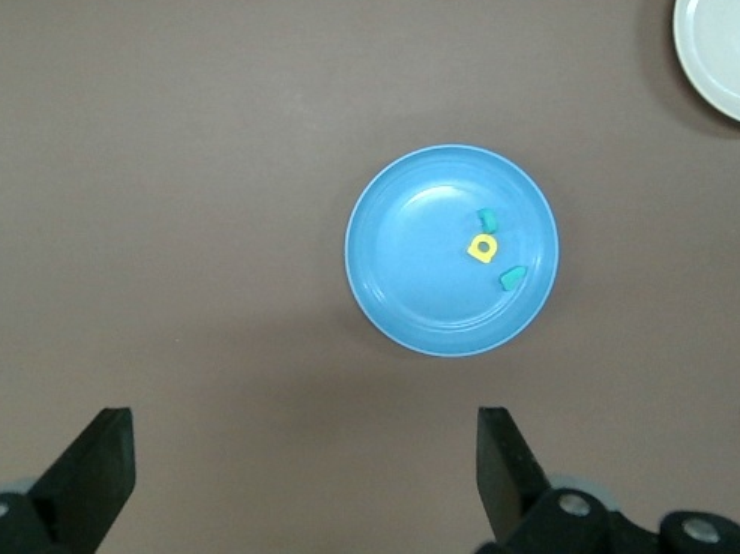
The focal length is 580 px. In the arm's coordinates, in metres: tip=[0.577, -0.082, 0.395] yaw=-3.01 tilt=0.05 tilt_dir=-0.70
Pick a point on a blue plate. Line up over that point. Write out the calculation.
Blue plate: pixel (440, 302)
Going straight down, the gripper lands at: (348, 247)
Gap right in the image ≈ 0.086 m
Gap up in the image ≈ -0.056 m
Image right, in the arm's axes = (cos(yaw), sin(yaw)) = (cos(-3.01), sin(-3.01)) = (-0.991, -0.131)
Image up, in the arm's axes = (-sin(yaw), cos(yaw)) = (0.131, -0.991)
Move = gap right × image right + gap up × image up = 0.086 × (-0.991, -0.131) + (-0.056) × (0.131, -0.991) = (-0.093, 0.044) m
Goal = tip + move = (0.577, -0.082) + (-0.093, 0.044) = (0.484, -0.038) m
Distance to move = √((-0.093)² + 0.044²) = 0.103 m
Lined up before the move (within 0.02 m)? 0.103 ≥ 0.02, so no
